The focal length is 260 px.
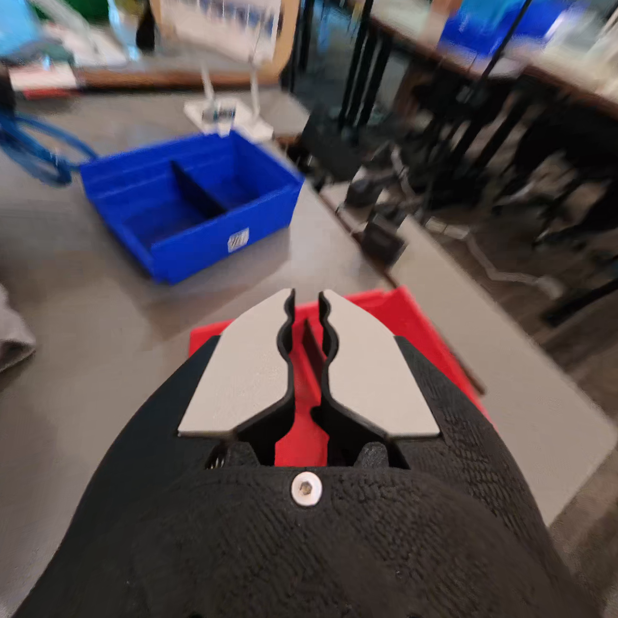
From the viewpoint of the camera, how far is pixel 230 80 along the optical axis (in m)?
0.800

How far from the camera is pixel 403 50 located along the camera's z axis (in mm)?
1639

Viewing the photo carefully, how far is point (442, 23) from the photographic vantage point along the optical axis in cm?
174.0

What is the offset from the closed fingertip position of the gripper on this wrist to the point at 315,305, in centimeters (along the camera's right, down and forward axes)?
(0.9, 0.3, 18.5)

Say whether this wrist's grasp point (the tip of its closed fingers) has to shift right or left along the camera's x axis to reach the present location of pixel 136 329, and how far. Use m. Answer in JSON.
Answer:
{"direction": "left", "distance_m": 0.250}

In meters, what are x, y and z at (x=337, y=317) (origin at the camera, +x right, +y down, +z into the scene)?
(0.012, 0.003, 0.105)

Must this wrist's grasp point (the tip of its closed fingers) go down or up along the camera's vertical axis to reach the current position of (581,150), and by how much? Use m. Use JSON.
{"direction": "up", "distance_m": 0.700}

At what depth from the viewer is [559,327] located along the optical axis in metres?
1.475

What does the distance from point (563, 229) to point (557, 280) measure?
345 millimetres

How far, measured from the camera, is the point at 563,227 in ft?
6.101

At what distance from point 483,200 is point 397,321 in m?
2.257

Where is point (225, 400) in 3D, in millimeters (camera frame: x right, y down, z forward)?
(-23, 25, 71)

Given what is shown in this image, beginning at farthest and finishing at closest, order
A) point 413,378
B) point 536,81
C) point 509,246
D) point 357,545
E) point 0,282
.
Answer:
point 509,246
point 536,81
point 0,282
point 413,378
point 357,545

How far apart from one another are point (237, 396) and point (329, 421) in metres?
0.027

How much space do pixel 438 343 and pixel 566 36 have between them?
1938mm

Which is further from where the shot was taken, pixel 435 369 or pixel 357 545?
pixel 435 369

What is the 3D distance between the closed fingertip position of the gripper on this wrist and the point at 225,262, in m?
0.362

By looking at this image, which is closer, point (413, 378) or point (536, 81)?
point (413, 378)

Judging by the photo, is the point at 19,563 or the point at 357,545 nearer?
the point at 357,545

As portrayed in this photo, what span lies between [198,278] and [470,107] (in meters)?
2.133

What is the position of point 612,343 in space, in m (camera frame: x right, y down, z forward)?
(1.724, 0.197, 1.475)

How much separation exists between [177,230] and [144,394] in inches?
11.72

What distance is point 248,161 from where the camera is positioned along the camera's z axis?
53.3 cm

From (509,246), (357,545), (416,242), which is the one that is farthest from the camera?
(509,246)

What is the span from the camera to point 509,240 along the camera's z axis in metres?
1.830

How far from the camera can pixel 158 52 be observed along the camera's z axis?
0.769m

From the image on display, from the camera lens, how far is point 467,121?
1685 millimetres
